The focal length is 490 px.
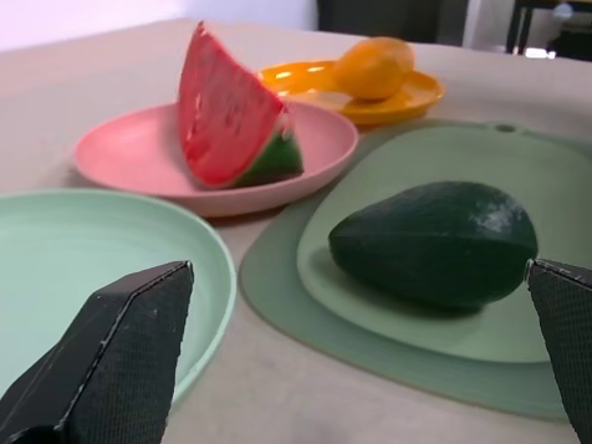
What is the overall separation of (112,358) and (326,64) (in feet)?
1.71

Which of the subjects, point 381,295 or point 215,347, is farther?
point 381,295

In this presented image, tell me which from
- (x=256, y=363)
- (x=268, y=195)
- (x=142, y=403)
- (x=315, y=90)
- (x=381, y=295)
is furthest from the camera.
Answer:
(x=315, y=90)

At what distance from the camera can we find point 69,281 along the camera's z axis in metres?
0.23

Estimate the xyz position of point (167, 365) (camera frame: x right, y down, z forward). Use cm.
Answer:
(-2.3, 2.6, 8.7)

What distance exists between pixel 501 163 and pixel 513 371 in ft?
0.70

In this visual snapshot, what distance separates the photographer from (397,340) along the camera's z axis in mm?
197

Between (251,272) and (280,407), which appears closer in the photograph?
(280,407)

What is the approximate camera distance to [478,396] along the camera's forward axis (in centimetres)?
17.4

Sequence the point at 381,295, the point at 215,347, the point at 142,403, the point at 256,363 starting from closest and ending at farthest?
the point at 142,403, the point at 215,347, the point at 256,363, the point at 381,295

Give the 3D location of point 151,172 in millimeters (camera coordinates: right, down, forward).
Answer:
(-98, -33, 337)

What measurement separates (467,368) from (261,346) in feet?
0.27

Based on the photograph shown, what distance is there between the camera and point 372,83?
1.549 feet

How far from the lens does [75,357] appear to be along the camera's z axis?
0.07 meters

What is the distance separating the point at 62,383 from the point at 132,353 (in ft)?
0.04

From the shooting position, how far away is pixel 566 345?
0.08 m

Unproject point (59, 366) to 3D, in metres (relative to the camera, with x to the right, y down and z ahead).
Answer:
(-0.031, 0.019, 0.064)

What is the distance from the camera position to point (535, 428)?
0.16 m

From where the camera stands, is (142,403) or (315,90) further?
(315,90)

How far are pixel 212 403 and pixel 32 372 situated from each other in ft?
0.40

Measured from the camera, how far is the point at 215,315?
0.20 metres

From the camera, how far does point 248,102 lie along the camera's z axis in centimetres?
29.0

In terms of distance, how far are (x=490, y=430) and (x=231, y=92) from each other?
232 millimetres
